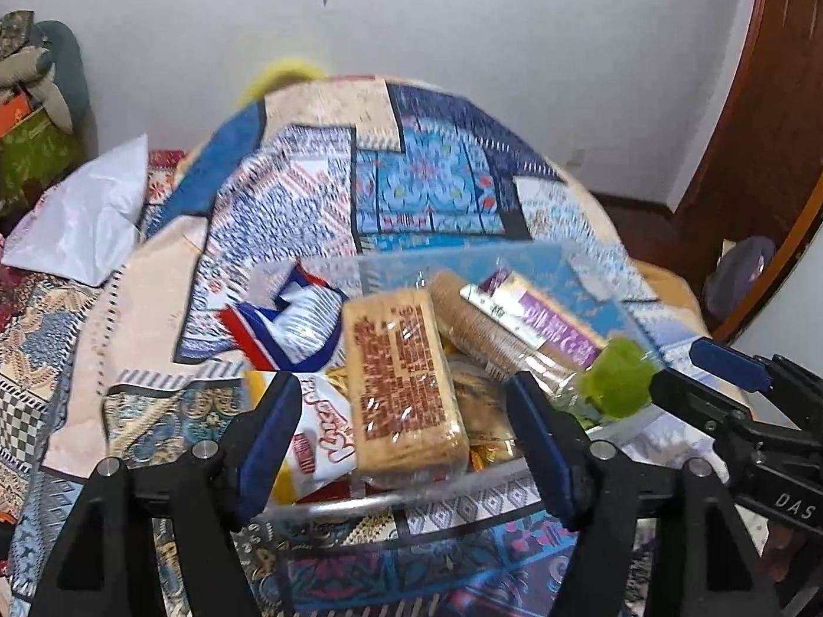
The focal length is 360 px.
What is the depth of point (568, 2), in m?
0.977
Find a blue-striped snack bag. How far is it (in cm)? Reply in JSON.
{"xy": [293, 324], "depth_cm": 18.2}
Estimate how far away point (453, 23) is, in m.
1.047
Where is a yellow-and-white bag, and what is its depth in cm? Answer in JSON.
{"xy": [317, 433], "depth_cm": 14.8}
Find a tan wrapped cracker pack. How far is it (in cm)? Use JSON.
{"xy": [399, 386], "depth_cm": 12.4}
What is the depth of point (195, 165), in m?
0.492
